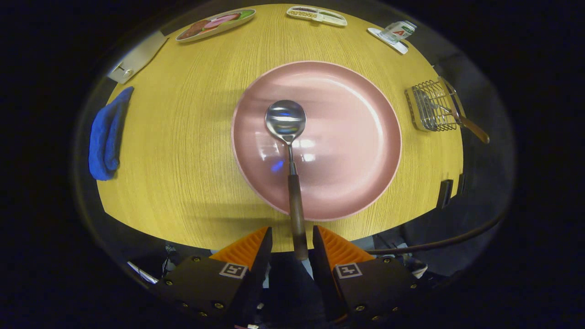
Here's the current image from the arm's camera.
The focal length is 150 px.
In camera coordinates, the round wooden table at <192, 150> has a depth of 14.3 cm.
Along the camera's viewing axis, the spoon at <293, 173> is 14.4 cm out.
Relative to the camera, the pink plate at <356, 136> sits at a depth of 16.9 cm.
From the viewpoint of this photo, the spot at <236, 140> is 13.0 cm away.
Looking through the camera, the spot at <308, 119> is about 15.8 cm away.
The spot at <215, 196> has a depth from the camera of 15.1 cm.
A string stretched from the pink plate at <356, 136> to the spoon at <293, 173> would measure 9.6 cm.
